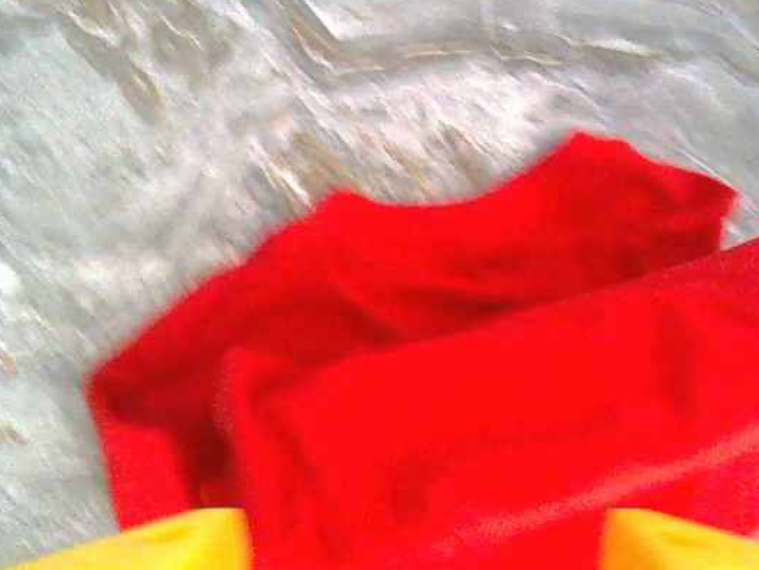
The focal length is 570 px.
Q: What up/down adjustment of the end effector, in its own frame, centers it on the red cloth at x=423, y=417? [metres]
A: Down 0.03 meters.
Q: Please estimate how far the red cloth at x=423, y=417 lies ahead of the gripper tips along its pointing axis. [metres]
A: About 0.08 meters.
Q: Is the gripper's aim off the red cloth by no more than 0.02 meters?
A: No
